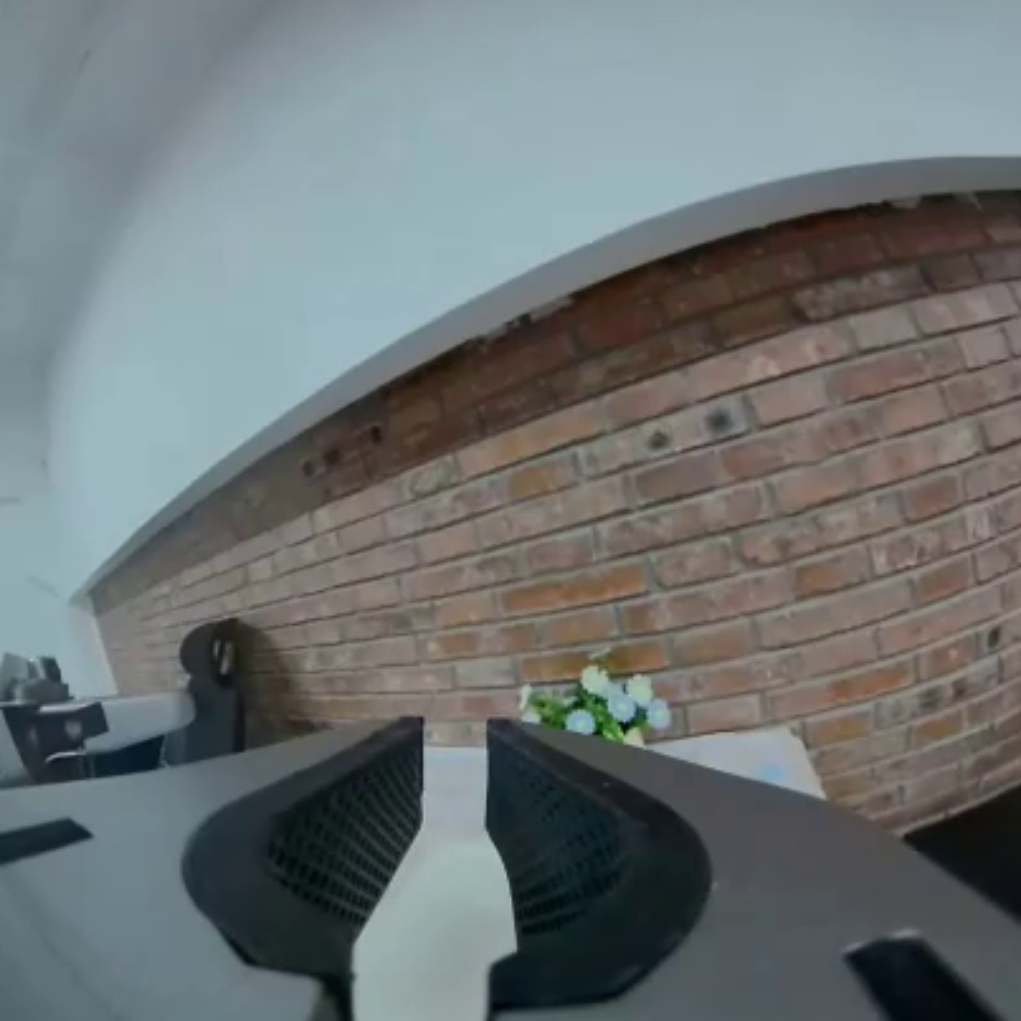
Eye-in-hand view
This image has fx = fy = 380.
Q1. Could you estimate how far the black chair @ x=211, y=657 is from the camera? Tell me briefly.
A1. The distance between the lens and the black chair @ x=211, y=657 is 776 mm.

